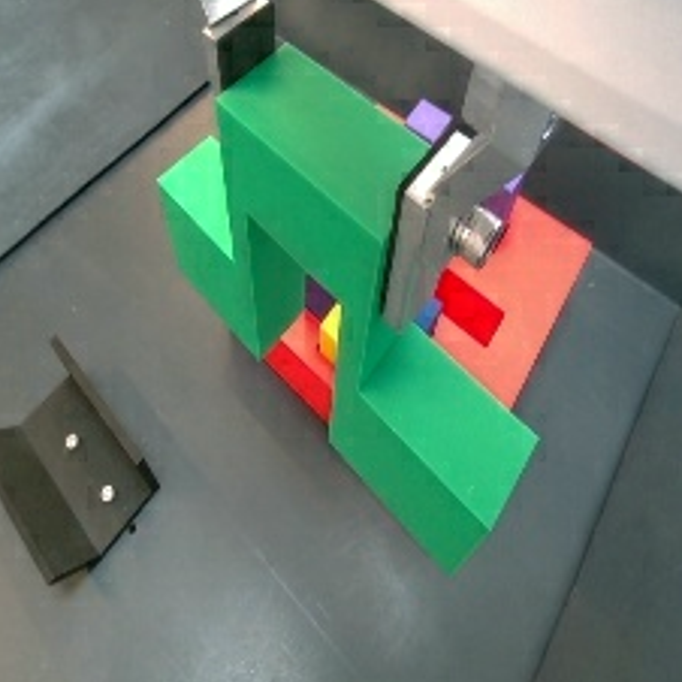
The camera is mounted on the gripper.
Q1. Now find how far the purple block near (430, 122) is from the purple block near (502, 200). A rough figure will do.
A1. 8 cm

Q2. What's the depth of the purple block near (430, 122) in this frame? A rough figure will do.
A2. 40 cm

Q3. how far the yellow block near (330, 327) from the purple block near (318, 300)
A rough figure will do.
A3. 3 cm

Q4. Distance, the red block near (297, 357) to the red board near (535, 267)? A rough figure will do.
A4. 21 cm

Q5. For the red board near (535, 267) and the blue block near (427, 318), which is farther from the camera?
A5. the red board

